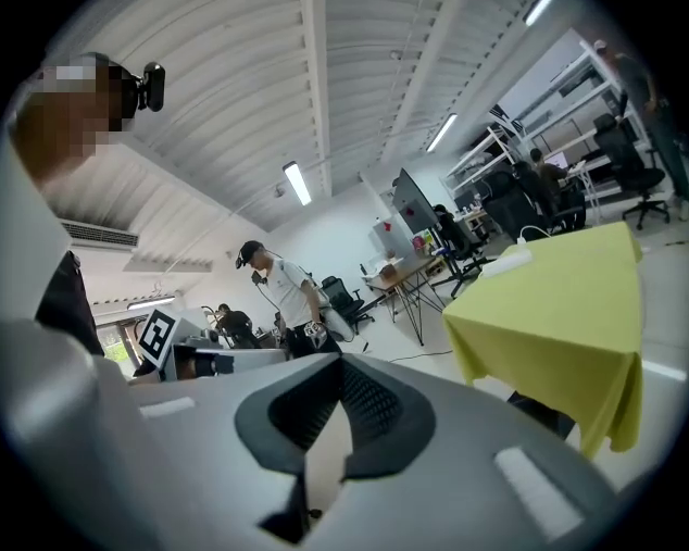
What's the length of the vector from the surface at [221, 352] to the surface at [349, 200]? A rough figure will do.
3.9 m
Tell me the depth offset from the surface at [221, 352] to the surface at [470, 279]. A rough figure will do.
1.9 m
What's the camera depth reading for the surface at [380, 186]? A rough figure will do.
3.5 m
